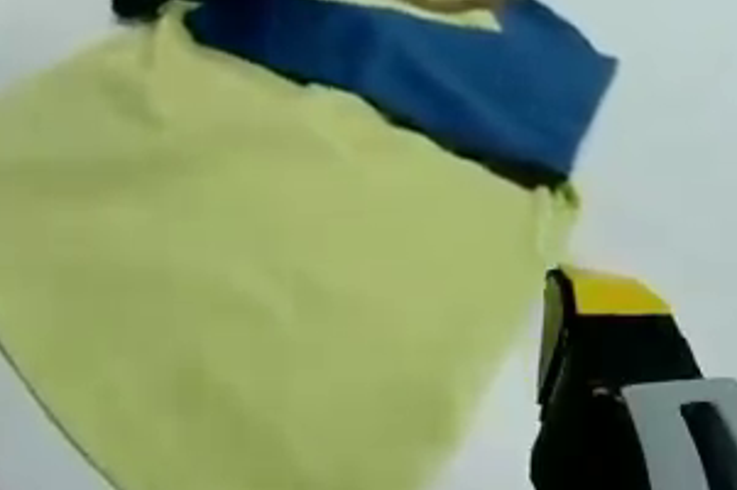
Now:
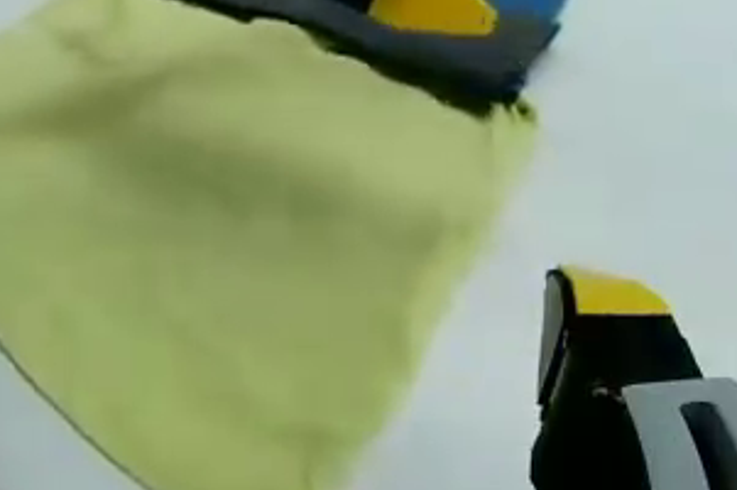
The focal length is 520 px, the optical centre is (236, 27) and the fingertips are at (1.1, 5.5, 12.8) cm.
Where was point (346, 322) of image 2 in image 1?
[391, 392]
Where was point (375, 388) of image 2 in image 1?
[415, 454]
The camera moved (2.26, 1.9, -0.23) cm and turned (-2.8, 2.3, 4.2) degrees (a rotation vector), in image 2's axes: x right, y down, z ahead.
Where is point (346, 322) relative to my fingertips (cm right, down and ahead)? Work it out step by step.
In image 1: (391, 392)
Lens distortion: too large to triangulate
Depth ≈ 17.2 cm
Right of the camera ≈ 4.2 cm
Down from the camera ≈ 11.2 cm
Offset = (right, down, depth) − fingertips = (4.2, 11.2, 17.2) − (1.1, 5.5, 12.8) = (3.1, 5.7, 4.4) cm
Between the fingers? no
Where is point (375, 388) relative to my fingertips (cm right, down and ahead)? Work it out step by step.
In image 1: (415, 454)
Lens distortion: too large to triangulate
Depth ≈ 14.8 cm
Right of the camera ≈ 5.0 cm
Down from the camera ≈ 12.9 cm
Offset = (right, down, depth) − fingertips = (5.0, 12.9, 14.8) − (1.1, 5.5, 12.8) = (3.9, 7.4, 2.0) cm
Between the fingers? no
